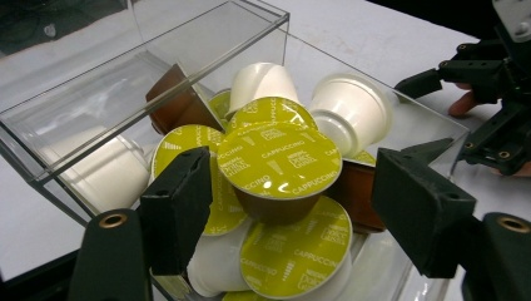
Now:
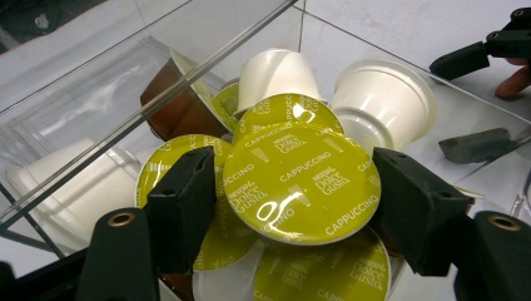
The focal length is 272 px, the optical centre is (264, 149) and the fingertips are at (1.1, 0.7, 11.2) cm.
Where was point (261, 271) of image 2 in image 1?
[246, 244]
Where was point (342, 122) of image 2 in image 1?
[317, 121]
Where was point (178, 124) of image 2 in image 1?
[178, 120]
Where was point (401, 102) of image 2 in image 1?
[365, 108]
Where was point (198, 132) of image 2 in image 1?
[199, 123]
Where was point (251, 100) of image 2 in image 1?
[241, 103]
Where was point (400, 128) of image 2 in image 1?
[363, 128]
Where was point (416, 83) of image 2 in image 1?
[376, 94]
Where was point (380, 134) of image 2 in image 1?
[347, 133]
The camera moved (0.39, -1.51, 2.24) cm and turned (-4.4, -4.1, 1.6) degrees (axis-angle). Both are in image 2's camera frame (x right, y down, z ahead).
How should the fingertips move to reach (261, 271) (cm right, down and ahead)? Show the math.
Match in image 1: (246, 244)
Lens distortion: small
With the camera's turn undone = (246, 244) rotated by (4.4, 4.1, -1.6) degrees = (268, 221)
Disparity in y = 221 - 271 = -50 px
Pixels from centre = 221 - 149 = 72 px
Depth = (focal length * move down - pixels from centre * move ahead) / disparity = (272 * (-1.51) - 72 * 2.24) / (-50) = (-410.72 - 161.28) / (-50) = -572 / (-50) = 11.4 cm
Right of the camera = (x - centre x) * depth / focal length = (261 - 264) * 11.4 / 272 = -0.1 cm
Down from the camera = (y - centre y) * depth / focal length = (271 - 149) * 11.4 / 272 = 5.1 cm
Offset = (right, down, depth) - fingertips = (-0.1, 5.1, 11.4) - (1.1, 0.7, 11.2) = (-1.2, 4.4, 0.2) cm
Between the fingers? no
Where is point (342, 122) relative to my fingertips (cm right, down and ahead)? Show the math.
Match in image 1: (317, 121)
Lens distortion: small
With the camera's turn undone = (317, 121) rotated by (4.4, 4.1, -1.6) degrees = (337, 97)
Disparity in y = 97 - 122 = -25 px
Pixels from centre = 97 - 149 = -52 px
Depth = (focal length * move down - pixels from centre * move ahead) / disparity = (272 * (-1.51) - (-52) * 2.24) / (-25) = (-410.72 - (-116.48)) / (-25) = -294.24 / (-25) = 11.8 cm
Right of the camera = (x - centre x) * depth / focal length = (342 - 264) * 11.8 / 272 = 3.4 cm
Down from the camera = (y - centre y) * depth / focal length = (122 - 149) * 11.8 / 272 = -1.2 cm
Offset = (right, down, depth) - fingertips = (3.4, -1.2, 11.8) - (1.1, 0.7, 11.2) = (2.3, -1.9, 0.6) cm
Between the fingers? maybe
